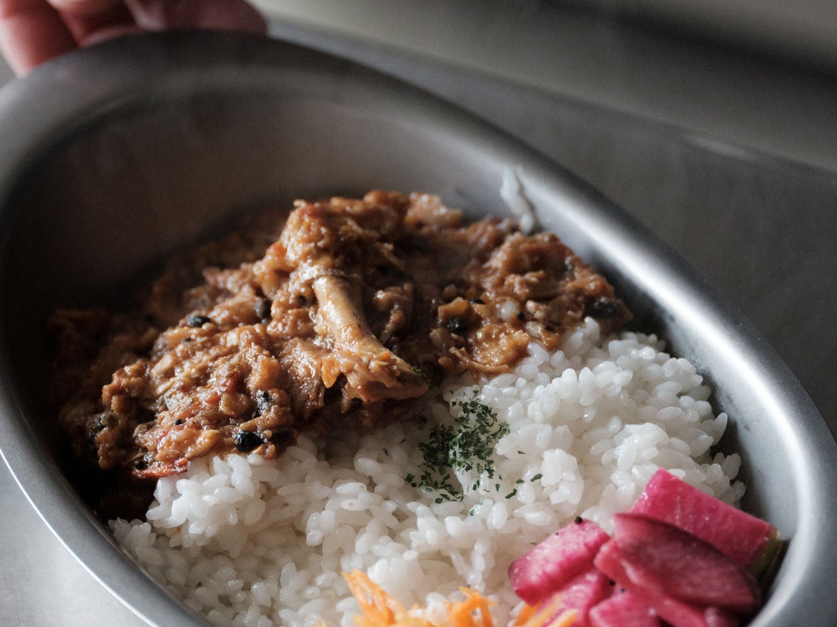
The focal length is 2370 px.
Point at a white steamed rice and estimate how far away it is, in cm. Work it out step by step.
Location: (413, 535)
Edge pixels: (153, 576), (709, 403)
Span in pixels = √((709 − 153)² + (576 − 403)²) = 582 px
Real span ≈ 13.9 cm
Distance from the camera = focal length × real span ÷ span in pixels = 2370 × 13.9 ÷ 582 = 56.6 cm
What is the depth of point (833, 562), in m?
0.516
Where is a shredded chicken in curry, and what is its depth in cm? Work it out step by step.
Location: (311, 328)
Edge pixels: (56, 394), (582, 262)
Span in pixels = √((582 − 56)² + (394 − 262)²) = 542 px
Real span ≈ 13.6 cm
Distance from the camera = focal length × real span ÷ span in pixels = 2370 × 13.6 ÷ 542 = 59.5 cm
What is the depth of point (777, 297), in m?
0.634
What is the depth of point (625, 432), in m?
0.562
